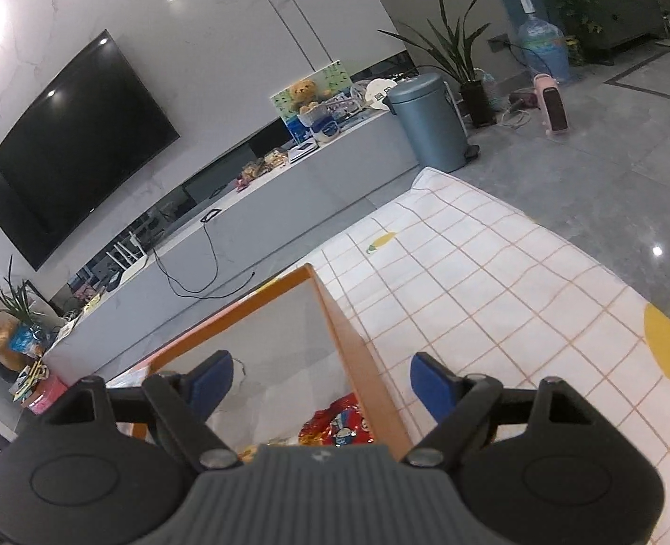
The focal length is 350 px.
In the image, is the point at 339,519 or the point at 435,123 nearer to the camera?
the point at 339,519

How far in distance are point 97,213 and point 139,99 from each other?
66.3cm

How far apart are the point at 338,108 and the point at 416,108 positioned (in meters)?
0.402

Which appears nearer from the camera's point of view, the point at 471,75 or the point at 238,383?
the point at 238,383

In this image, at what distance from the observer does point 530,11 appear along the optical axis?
1324mm

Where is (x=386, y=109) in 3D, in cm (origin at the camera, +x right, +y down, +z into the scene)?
(22.9, -70.5, 141.7)

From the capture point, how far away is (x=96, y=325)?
1586 mm

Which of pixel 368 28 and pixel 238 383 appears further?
pixel 368 28

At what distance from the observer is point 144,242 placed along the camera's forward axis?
1686 mm

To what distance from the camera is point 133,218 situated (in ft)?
5.346

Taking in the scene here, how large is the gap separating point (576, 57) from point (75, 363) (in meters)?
3.659

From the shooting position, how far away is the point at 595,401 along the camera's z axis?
200 millimetres

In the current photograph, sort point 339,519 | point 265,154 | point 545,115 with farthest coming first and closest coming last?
point 265,154, point 545,115, point 339,519

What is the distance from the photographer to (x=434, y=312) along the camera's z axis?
0.358 m

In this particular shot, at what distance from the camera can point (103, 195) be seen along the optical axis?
4.731 ft

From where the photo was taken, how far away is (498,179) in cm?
117.5

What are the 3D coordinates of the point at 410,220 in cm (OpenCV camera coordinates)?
(11.0, -7.5, 50.2)

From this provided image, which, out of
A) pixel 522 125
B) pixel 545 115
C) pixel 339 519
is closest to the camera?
pixel 339 519

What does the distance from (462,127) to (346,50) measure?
0.678 metres

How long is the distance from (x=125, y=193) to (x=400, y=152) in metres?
1.361

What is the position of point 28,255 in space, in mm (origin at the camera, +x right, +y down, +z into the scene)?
(-1745, -98, 1453)

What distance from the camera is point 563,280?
29.6 cm

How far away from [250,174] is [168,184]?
16.94 inches
